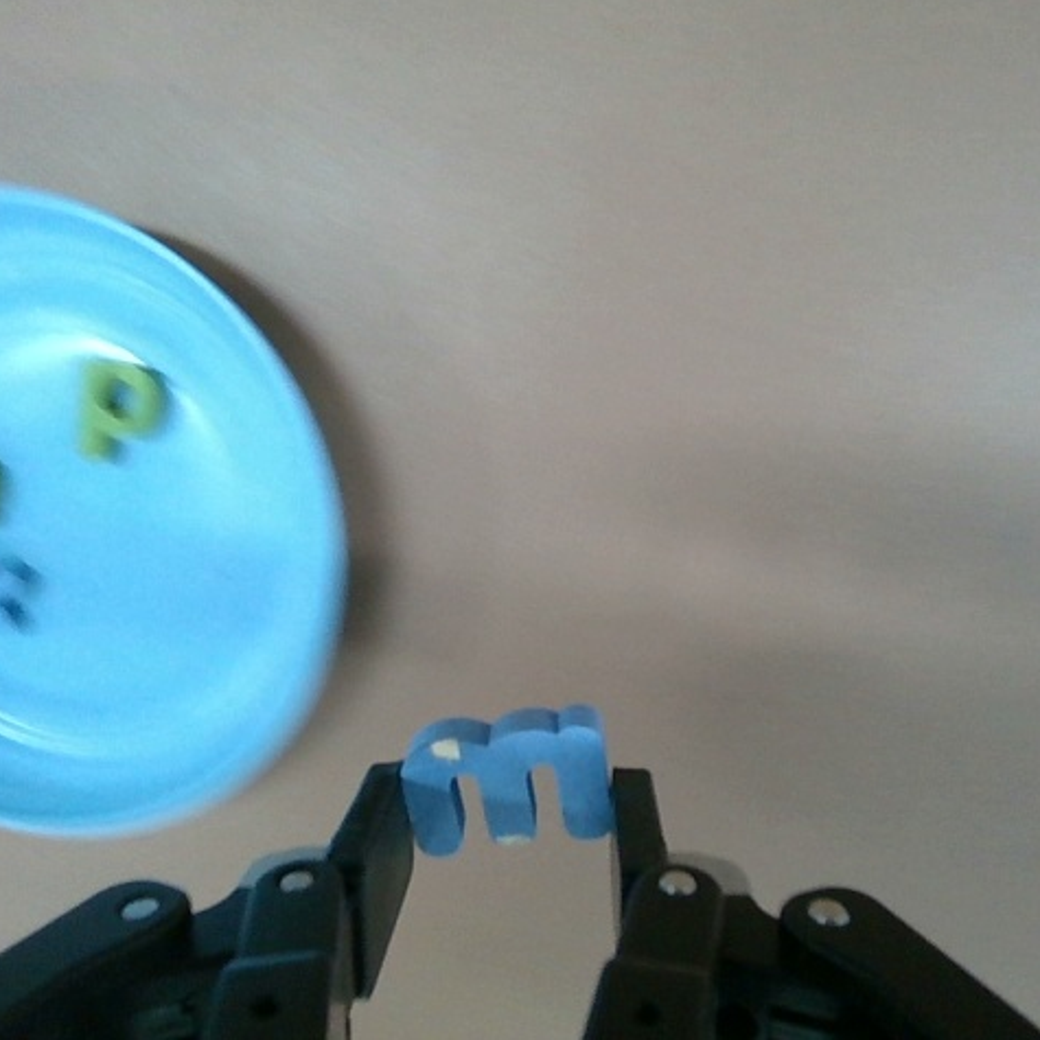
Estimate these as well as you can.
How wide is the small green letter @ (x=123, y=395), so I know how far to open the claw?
2.5 centimeters
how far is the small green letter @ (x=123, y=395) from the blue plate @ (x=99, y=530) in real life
4.6 centimeters
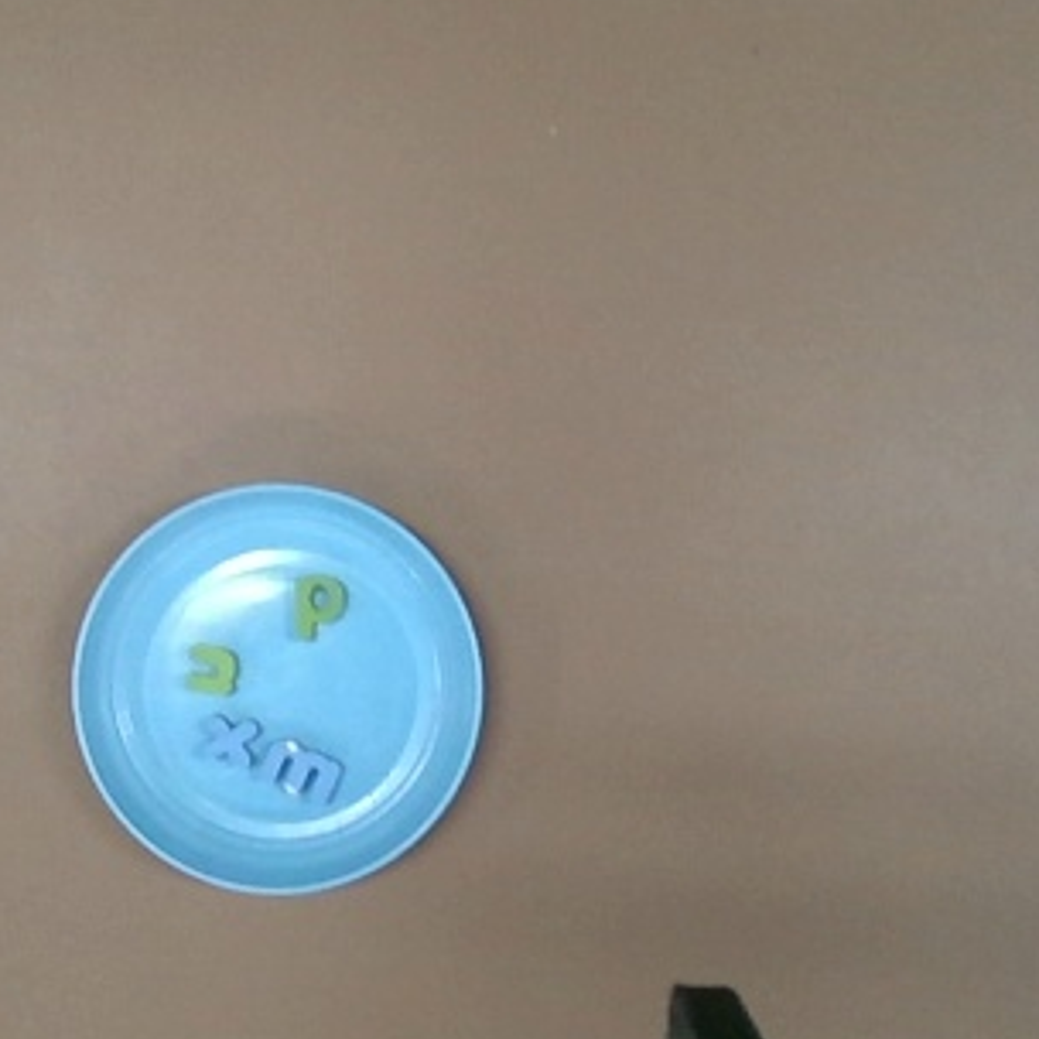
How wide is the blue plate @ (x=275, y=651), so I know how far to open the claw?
19.9 centimeters
